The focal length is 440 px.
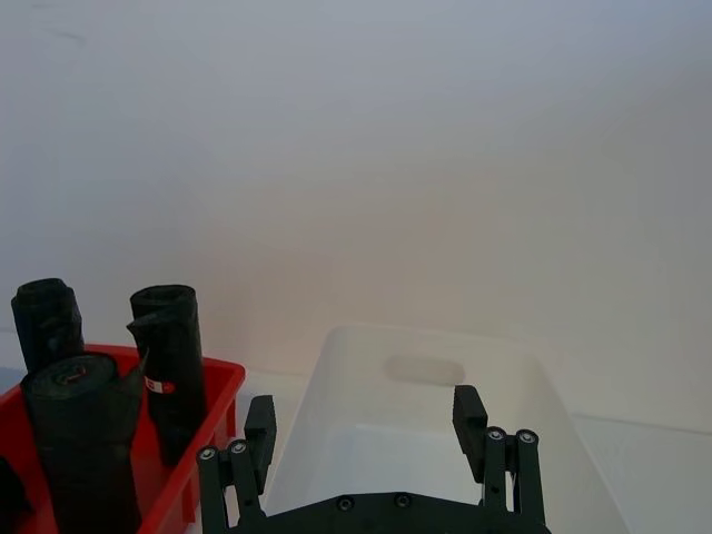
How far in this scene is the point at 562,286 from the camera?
1.475 feet

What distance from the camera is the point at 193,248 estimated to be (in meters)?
0.48

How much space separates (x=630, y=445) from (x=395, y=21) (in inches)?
19.23

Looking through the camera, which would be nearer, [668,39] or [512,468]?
[512,468]

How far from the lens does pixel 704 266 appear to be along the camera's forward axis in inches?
16.75

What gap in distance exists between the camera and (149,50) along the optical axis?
416 mm

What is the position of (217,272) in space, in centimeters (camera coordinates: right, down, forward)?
(-15.3, 0.5, 49.2)

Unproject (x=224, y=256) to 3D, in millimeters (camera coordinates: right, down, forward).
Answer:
(-143, -12, 484)

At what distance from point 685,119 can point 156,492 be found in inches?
21.84

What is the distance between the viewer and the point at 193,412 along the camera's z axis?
0.36 metres

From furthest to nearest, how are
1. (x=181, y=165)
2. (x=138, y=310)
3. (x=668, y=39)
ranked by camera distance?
(x=181, y=165), (x=668, y=39), (x=138, y=310)

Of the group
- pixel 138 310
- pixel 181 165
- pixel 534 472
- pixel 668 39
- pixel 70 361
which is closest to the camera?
pixel 534 472

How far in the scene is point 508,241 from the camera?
440 millimetres

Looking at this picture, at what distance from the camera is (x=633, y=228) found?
0.42 m

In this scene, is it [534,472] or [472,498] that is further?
[472,498]

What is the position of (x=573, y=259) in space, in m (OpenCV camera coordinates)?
(0.221, -0.008, 0.439)

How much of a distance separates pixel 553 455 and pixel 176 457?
0.30 meters

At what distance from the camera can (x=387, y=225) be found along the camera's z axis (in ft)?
1.47

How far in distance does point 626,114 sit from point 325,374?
13.97 inches

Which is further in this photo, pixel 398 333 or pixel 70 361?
pixel 398 333

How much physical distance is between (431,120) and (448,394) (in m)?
0.26

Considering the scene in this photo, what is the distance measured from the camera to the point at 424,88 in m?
0.40

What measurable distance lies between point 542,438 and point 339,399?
185 mm
